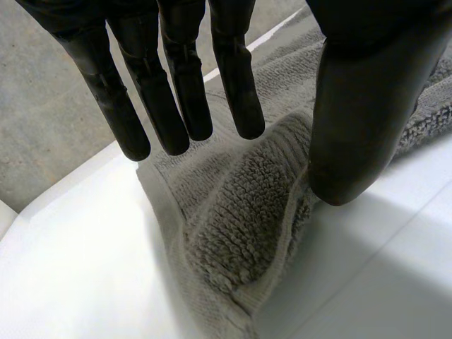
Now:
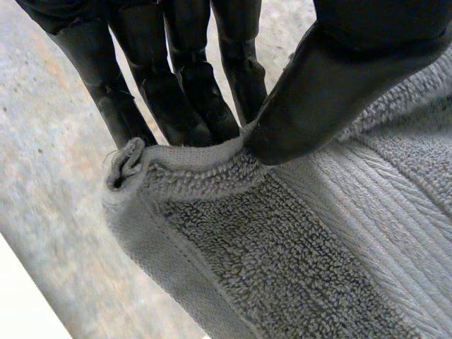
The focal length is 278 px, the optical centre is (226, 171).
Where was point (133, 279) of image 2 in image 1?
[1, 89]
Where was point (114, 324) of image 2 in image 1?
out of view
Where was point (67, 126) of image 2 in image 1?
out of view
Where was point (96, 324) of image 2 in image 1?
out of view
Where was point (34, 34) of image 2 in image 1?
out of view
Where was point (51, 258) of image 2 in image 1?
out of view
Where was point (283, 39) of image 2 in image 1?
out of view
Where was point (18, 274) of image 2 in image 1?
out of view
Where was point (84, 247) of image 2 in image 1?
out of view
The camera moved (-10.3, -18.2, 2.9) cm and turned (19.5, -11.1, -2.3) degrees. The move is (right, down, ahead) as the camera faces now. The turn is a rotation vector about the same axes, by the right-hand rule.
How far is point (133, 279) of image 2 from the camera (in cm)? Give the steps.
Same point in image 1: (1, 89)
Lens distortion: small
With the camera's turn undone = (1, 89) rotated by (-19.5, 11.1, 2.3) degrees = (87, 183)
Shift in y = 183 - 279 = -96 px
Pixels from centre = 183 - 171 = 12 px
Depth = (focal length × move down - pixels from centre × move ahead) / shift = (278 × (-18.2) - 12 × 2.9) / (-96) = (-5059.6 - 34.8) / (-96) = -5094.4 / (-96) = 53.1 cm
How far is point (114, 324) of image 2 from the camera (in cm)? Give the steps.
Same point in image 1: out of view, so can't triangulate
Estimated depth ≈ 51.2 cm
